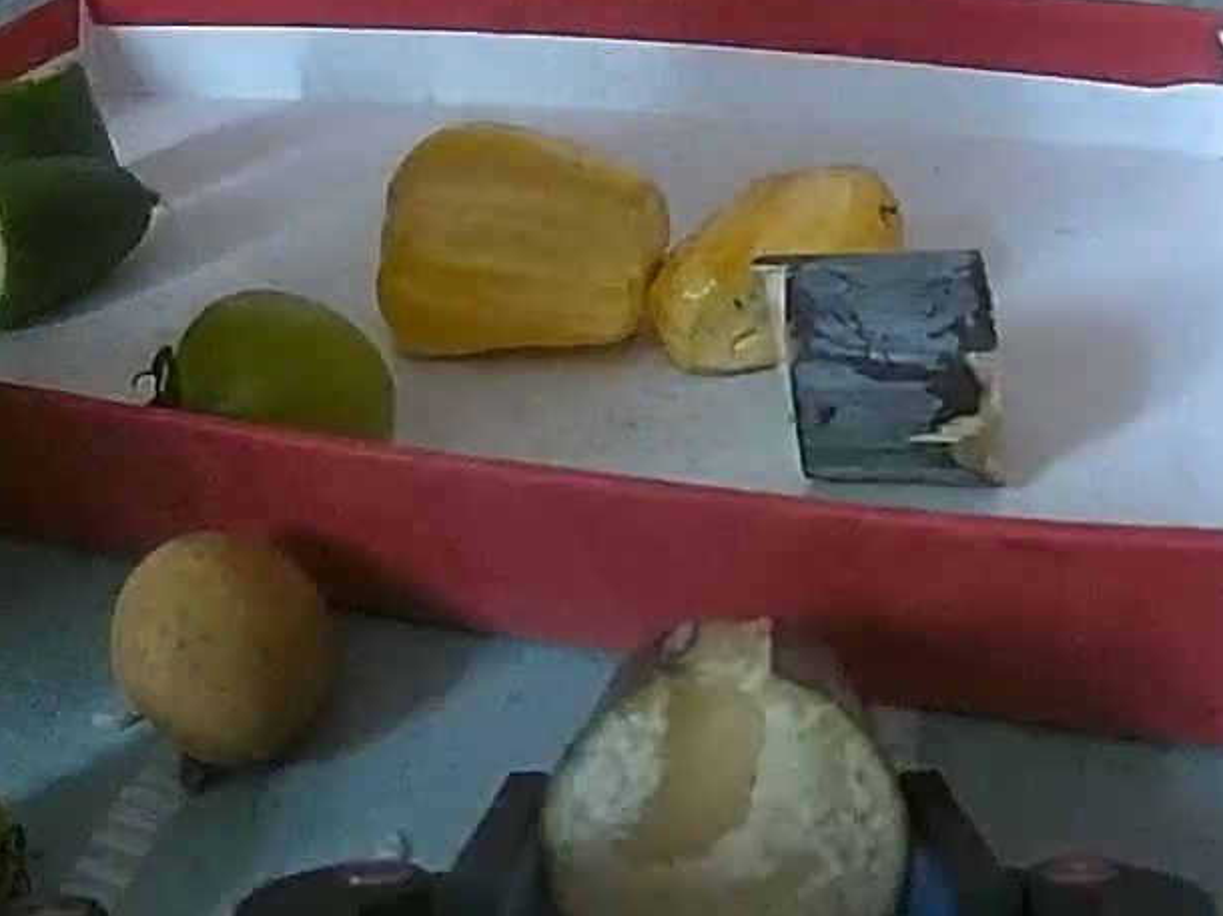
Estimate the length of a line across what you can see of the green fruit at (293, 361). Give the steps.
True size ≈ 3.3 cm
Edge pixels: (175, 341), (391, 379)
Size in pixels = √((391 − 175)² + (379 − 341)²) = 219 px
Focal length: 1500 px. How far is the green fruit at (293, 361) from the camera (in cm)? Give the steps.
Distance = focal length × true size / size in pixels = 1500 × 3.3 / 219 = 22.6 cm
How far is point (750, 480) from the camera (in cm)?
23.1
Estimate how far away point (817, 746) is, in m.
0.116
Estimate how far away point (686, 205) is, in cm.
30.5
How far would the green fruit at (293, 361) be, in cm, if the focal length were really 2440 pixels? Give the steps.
Distance = focal length × true size / size in pixels = 2440 × 3.3 / 219 = 36.8 cm
